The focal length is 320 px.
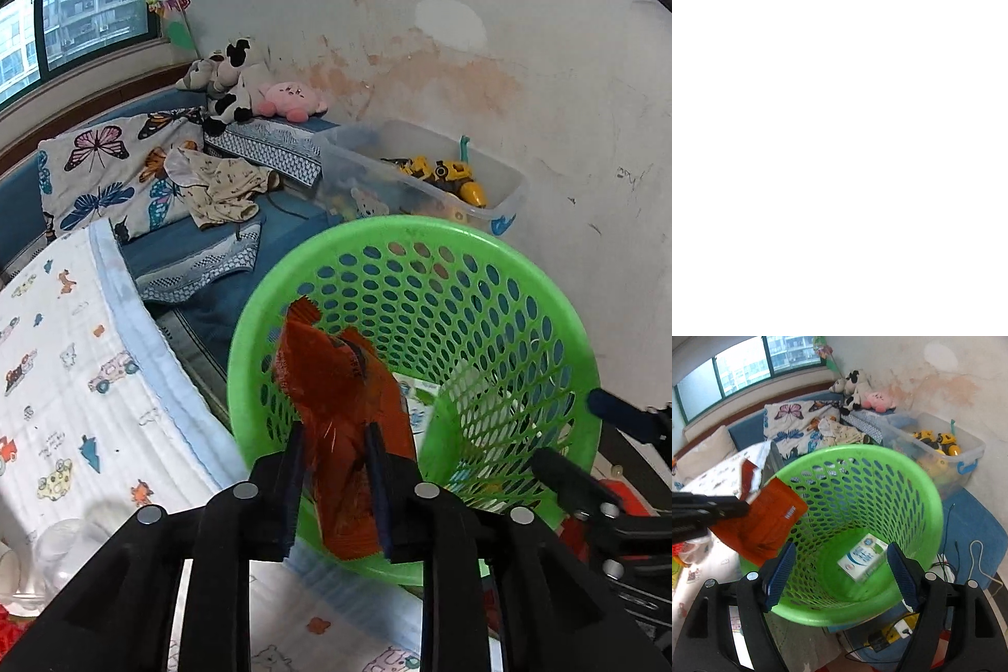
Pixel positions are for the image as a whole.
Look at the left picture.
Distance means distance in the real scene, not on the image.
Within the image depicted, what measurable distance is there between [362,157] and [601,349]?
810 millimetres

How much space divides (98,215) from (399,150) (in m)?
0.894

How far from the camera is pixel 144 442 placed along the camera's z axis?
0.590 ft

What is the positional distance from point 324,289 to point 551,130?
680 mm

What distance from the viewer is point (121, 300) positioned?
0.249 m

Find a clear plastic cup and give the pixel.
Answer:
(60,549)

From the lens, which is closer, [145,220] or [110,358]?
[110,358]

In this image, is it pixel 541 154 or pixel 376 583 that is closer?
pixel 376 583

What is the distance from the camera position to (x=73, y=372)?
0.668ft

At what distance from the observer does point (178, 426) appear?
0.618ft

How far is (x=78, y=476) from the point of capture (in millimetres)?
156

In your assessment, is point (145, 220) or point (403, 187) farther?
point (145, 220)

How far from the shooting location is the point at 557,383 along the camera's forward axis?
0.712 feet

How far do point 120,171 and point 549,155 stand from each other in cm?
115.5

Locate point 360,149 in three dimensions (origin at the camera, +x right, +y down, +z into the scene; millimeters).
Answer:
(65, -498, 742)

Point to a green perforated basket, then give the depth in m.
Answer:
(530, 289), 0.236 m

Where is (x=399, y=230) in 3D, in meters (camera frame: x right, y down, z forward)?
(0.054, -0.090, 0.258)

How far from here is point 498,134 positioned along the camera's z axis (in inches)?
22.71

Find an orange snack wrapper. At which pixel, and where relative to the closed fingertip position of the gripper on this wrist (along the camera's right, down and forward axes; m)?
(333, 382), offset (0.001, -0.024, -0.011)

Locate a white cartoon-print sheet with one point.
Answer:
[49, 388]

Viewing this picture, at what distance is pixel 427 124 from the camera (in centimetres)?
68.7
